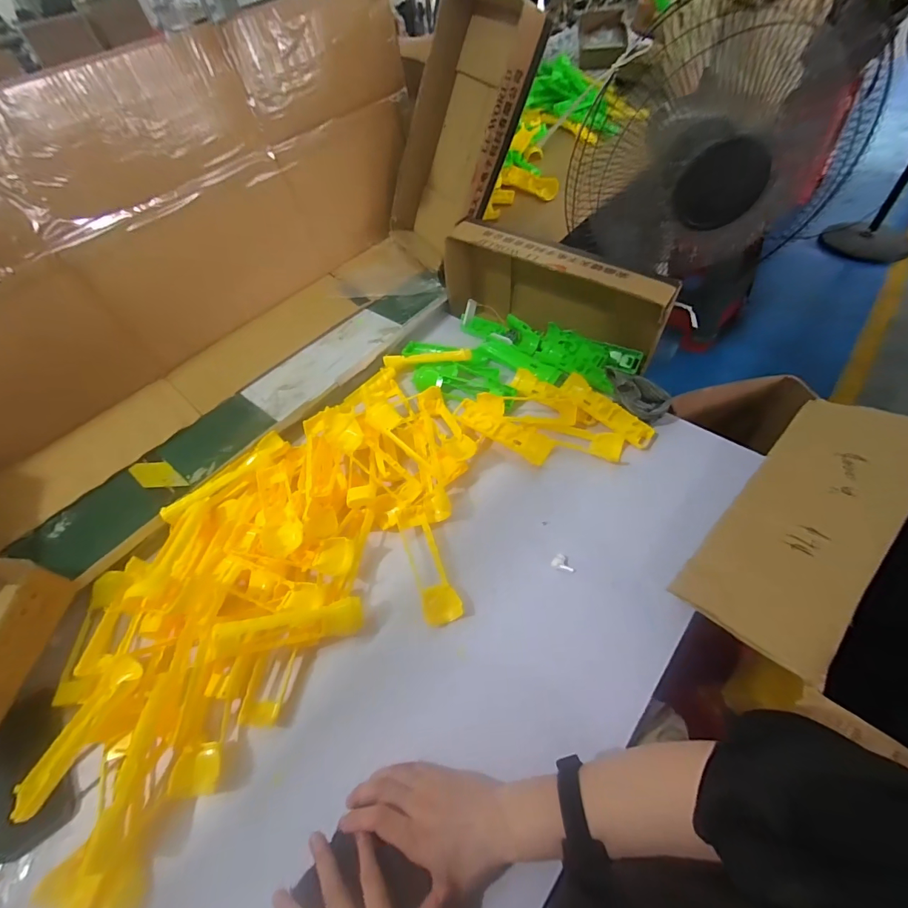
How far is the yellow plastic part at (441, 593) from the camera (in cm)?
57.0
